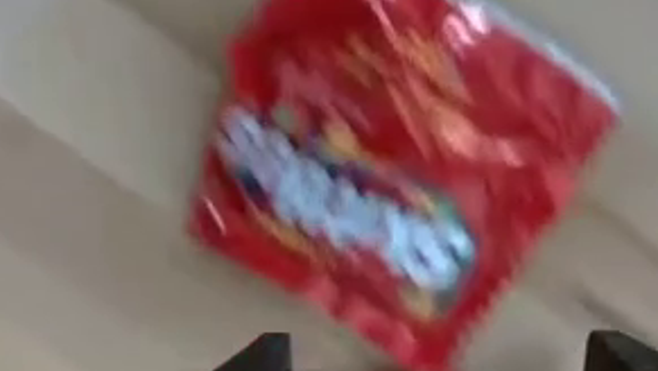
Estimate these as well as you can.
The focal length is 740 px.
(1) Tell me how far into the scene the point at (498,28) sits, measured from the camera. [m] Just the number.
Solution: 0.146
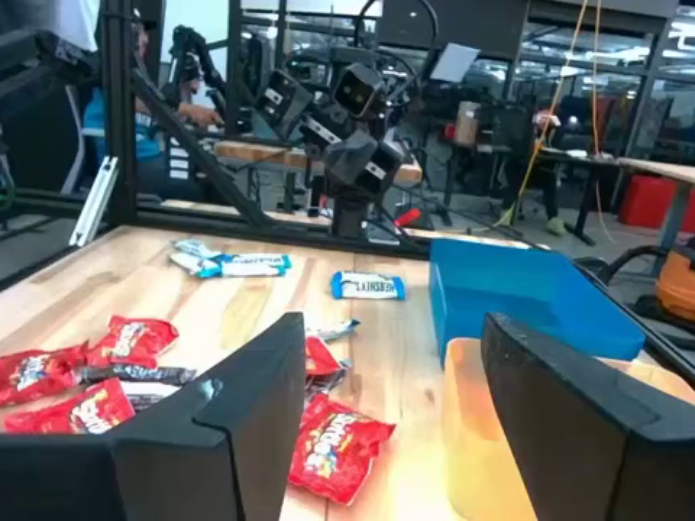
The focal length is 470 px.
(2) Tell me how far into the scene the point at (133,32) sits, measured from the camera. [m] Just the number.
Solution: 0.677
